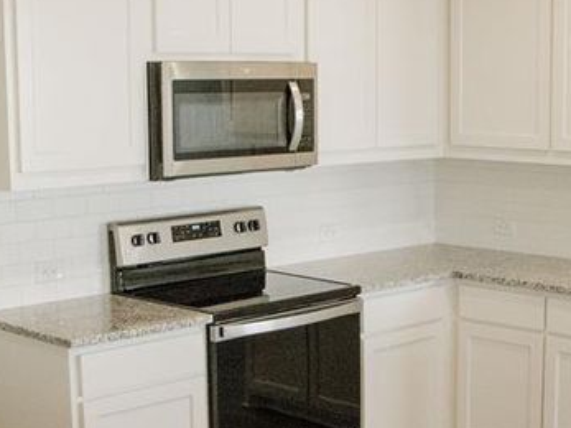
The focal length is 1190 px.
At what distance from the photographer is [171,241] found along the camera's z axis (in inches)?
178

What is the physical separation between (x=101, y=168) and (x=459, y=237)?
214 centimetres

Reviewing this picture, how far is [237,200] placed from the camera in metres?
4.83

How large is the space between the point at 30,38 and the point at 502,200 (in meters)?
2.42

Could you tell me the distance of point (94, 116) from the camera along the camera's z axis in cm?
400

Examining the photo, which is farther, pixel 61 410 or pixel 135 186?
pixel 135 186

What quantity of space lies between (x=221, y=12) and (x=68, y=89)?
0.68m

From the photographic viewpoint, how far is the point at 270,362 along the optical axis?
4166mm

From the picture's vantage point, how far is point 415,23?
199 inches

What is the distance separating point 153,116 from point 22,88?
479 mm

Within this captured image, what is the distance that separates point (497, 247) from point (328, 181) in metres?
0.88

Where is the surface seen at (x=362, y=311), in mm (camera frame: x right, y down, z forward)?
(296, 374, 4538)

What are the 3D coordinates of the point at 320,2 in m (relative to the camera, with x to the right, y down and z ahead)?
(0.14, -0.81, 4.65)

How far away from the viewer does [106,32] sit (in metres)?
4.00

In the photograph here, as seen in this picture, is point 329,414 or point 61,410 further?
point 329,414

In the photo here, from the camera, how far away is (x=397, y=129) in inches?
198

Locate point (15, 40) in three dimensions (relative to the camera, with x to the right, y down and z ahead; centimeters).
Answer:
(-83, -53, 382)

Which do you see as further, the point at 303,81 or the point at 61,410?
the point at 303,81

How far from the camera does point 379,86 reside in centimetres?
494

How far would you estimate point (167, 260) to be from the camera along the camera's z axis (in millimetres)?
4507

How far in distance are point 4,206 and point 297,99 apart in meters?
1.12
